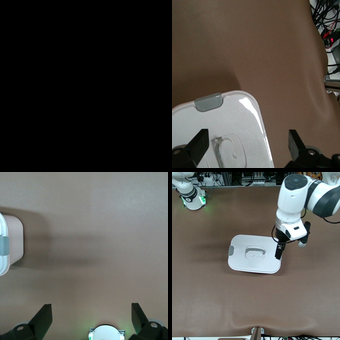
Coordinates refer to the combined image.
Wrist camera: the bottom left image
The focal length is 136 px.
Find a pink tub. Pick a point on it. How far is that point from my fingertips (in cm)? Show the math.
Where the fingertips would meet: at (91, 305), depth ≈ 16.4 cm
Pink tub: at (15, 238), depth ≈ 51.2 cm
Forward = object depth - fingertip depth = 51.2 - 16.4 = 34.8 cm
Right of the fingertips ≈ -31.6 cm
Down from the fingertips ≈ -12.7 cm
Distance = √(forward² + right² + down²) = √(34.8² + (-31.6)² + (-12.7)²) = 48.7 cm
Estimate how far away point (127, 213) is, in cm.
53.8
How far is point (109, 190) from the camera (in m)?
0.518
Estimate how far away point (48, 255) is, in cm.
61.2
